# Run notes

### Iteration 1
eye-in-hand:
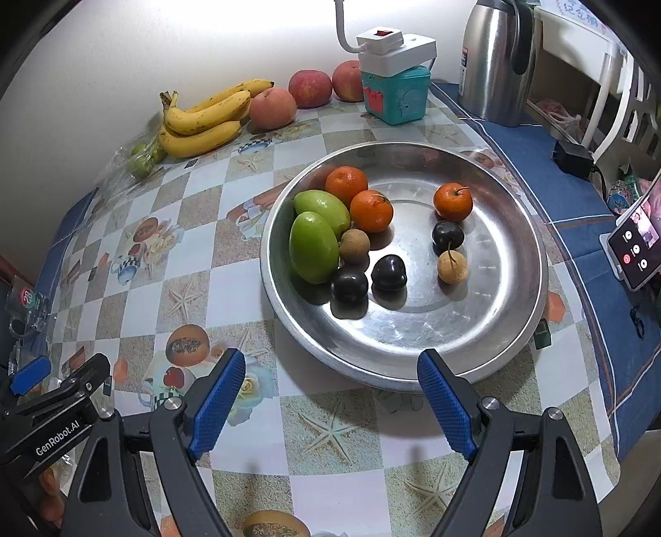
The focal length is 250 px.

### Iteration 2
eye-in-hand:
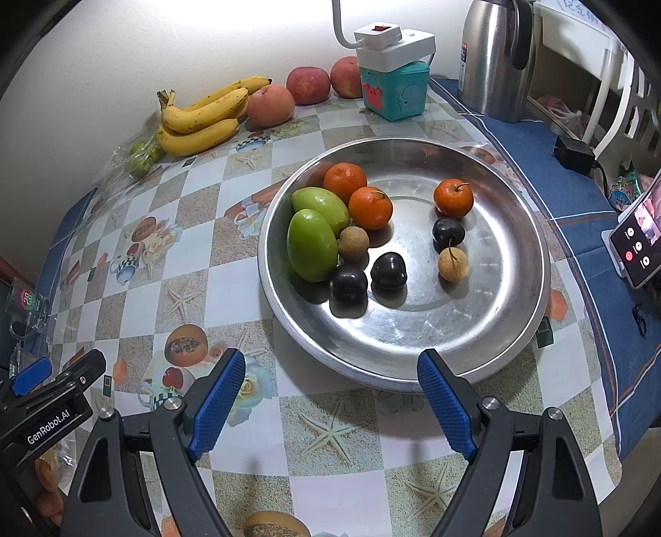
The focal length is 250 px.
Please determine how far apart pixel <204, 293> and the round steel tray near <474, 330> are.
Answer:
23.4cm
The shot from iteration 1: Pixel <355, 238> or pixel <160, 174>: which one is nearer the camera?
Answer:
pixel <355, 238>
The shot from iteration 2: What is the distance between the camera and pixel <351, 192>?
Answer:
21.0cm
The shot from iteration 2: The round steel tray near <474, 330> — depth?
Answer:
16.5cm
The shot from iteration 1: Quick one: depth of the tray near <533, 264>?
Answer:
15.5cm
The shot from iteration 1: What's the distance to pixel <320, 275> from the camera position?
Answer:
18.8cm
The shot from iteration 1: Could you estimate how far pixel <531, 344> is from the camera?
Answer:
15.3cm
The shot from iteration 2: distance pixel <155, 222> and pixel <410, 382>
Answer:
35.0cm
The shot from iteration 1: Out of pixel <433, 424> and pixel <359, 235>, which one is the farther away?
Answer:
pixel <359, 235>
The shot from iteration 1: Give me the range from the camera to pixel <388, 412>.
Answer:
15.5cm
